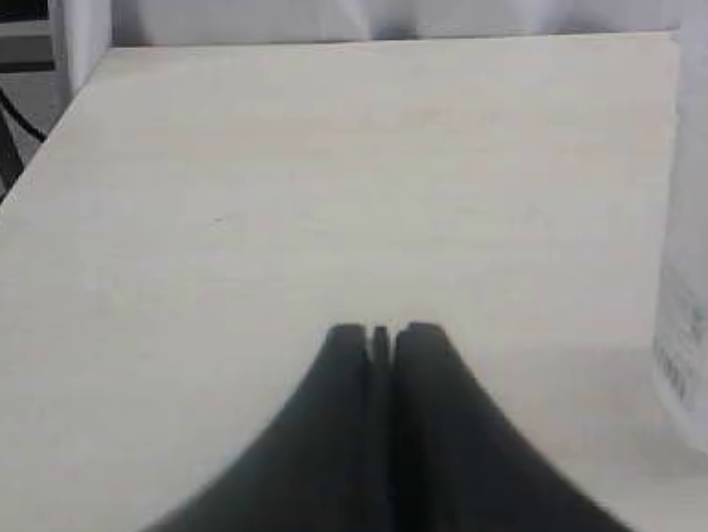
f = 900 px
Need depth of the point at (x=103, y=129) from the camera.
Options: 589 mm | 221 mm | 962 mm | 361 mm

589 mm

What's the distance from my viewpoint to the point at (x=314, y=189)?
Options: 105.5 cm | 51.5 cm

51.5 cm

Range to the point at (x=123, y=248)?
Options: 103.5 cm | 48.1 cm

48.1 cm

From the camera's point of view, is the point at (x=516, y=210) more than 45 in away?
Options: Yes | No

No

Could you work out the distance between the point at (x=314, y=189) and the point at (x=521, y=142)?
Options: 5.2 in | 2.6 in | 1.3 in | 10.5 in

5.2 in

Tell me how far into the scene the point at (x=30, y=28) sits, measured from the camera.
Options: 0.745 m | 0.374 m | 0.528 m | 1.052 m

0.745 m

